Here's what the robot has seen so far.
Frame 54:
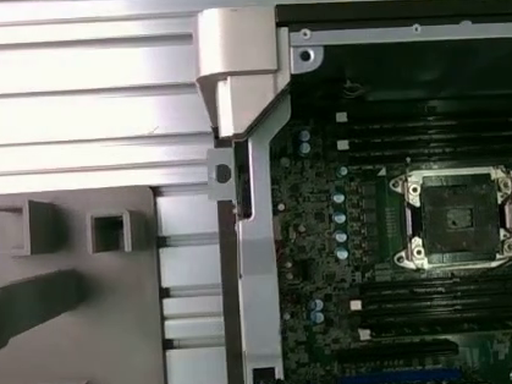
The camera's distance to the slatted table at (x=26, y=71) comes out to 38.2 centimeters.
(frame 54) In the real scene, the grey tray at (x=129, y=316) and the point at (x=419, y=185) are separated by 24.0 centimeters, point to point.
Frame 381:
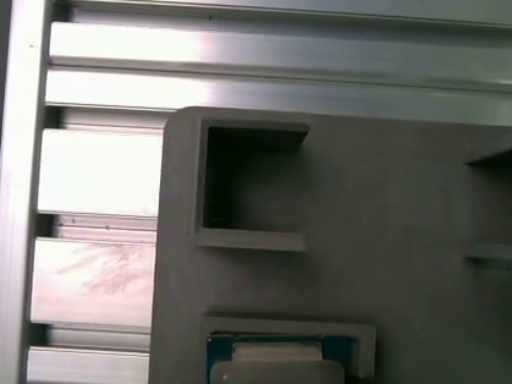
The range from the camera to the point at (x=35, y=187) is 17.7 centimeters.
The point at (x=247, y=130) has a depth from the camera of 13.7 centimeters.
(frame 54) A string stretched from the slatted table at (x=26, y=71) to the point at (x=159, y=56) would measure 10.5 centimeters.
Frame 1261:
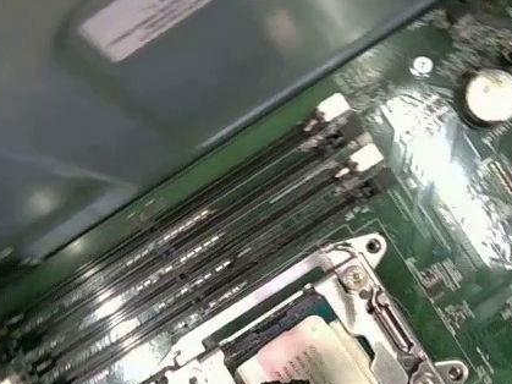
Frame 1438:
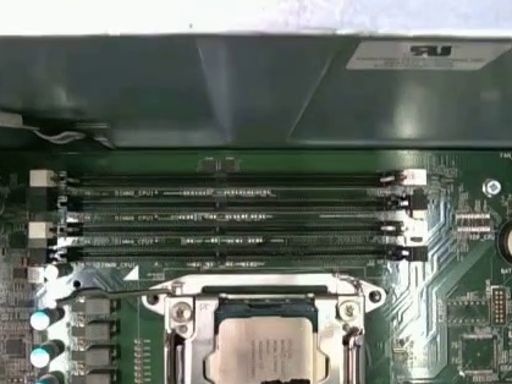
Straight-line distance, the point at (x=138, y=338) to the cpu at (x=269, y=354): 5.6 centimeters.
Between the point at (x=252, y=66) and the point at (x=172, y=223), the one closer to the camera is the point at (x=252, y=66).
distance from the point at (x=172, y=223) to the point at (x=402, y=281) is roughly 10.3 centimeters
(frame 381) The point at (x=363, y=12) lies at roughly 18.1 centimeters from the camera.
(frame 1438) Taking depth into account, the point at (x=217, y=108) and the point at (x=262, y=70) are 3.7 centimeters apart.
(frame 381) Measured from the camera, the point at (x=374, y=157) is 17.1 centimeters away.
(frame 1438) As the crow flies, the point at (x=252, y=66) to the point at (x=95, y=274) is 13.2 centimeters.
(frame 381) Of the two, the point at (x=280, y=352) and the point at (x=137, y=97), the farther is the point at (x=137, y=97).
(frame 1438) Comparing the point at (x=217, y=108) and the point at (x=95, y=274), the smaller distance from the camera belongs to the point at (x=217, y=108).
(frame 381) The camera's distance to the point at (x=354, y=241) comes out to 16.9 centimeters.
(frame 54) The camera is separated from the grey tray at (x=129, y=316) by 36.5 centimeters.
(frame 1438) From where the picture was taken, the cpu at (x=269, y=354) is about 19.7 centimeters away.
